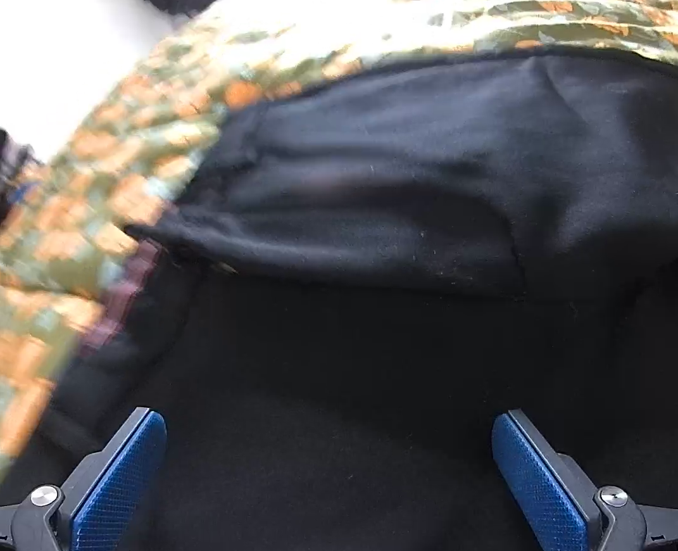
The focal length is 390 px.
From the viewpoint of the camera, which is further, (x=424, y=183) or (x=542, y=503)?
(x=424, y=183)

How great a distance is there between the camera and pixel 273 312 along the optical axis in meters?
0.129

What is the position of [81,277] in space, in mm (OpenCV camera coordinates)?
(-166, -1, 214)

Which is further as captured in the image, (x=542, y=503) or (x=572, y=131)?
(x=572, y=131)

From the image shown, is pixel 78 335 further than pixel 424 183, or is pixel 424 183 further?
pixel 78 335

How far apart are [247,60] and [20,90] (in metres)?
1.613

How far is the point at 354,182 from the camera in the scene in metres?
0.148

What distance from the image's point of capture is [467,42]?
247 millimetres

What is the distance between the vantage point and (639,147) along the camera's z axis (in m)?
0.116

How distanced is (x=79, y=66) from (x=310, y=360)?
208.5 centimetres

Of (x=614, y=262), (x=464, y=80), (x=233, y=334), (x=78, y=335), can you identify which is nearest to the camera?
(x=614, y=262)

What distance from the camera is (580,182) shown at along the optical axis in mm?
113

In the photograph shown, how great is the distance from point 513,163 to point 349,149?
0.243ft

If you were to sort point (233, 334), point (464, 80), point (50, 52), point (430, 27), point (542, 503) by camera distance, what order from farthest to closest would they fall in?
1. point (50, 52)
2. point (430, 27)
3. point (464, 80)
4. point (233, 334)
5. point (542, 503)

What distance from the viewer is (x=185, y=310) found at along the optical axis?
0.145m

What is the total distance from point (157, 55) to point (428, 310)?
0.705 m

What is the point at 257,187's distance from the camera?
0.170 meters

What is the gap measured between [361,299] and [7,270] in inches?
16.16

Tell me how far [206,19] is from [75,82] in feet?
4.292

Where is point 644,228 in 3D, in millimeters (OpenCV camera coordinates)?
(97, -17, 96)

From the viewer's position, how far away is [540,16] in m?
0.254

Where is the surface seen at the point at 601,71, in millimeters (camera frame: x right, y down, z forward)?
(166, -132, 181)

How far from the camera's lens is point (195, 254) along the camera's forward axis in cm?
15.9
